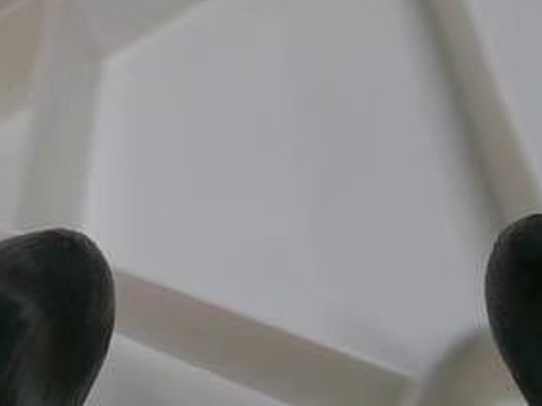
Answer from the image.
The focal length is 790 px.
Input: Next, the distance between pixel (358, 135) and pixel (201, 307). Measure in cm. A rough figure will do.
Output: 6
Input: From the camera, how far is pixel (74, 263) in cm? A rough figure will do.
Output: 9
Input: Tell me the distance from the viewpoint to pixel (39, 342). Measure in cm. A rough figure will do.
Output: 8
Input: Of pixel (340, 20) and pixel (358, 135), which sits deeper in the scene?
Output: pixel (340, 20)
